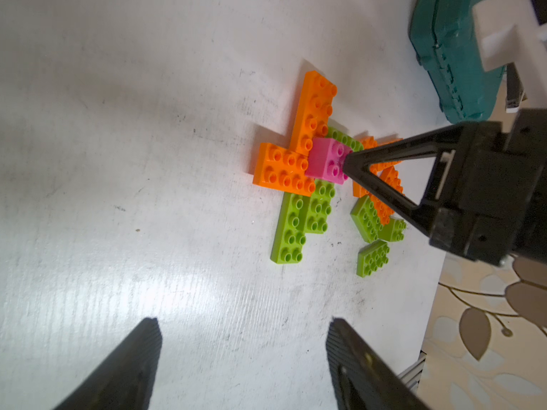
[request] Distance of the orange brick seen at (x=282, y=165) from the gripper fingertips?
[A] 12.3 cm
[B] 7.9 cm
[C] 29.7 cm
[D] 19.1 cm
[reply] A
[request] Could you estimate how far the pink square brick seen at (x=329, y=152) is from the fingertips of the gripper?
[A] 7.0 cm
[B] 14.6 cm
[reply] B
[request] Suppose you drive the end effector forward by 30 cm. Would you still come up short of the small green square brick seen at (x=372, y=257)?
[A] No
[B] Yes
[reply] A
[request] In order to align with the small green square brick seen at (x=372, y=257), should the arm translate left or right?
[A] right
[B] left
[reply] A
